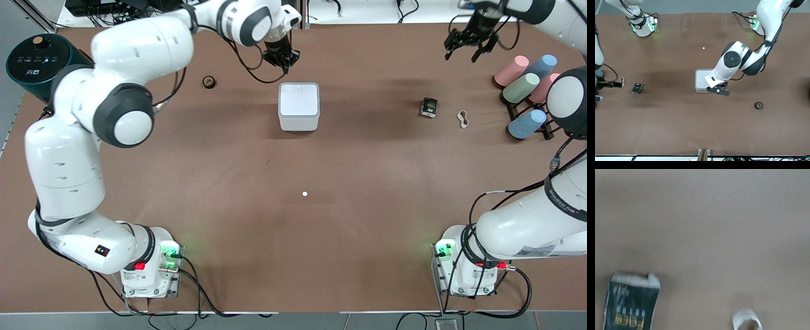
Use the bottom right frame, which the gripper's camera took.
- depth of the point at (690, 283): 36.2 cm.
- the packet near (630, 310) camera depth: 34.4 cm.
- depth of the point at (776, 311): 38.1 cm.
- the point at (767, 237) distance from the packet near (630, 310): 17.0 cm.
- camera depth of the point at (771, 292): 37.4 cm.
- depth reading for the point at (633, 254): 34.6 cm.
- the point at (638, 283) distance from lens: 34.2 cm.
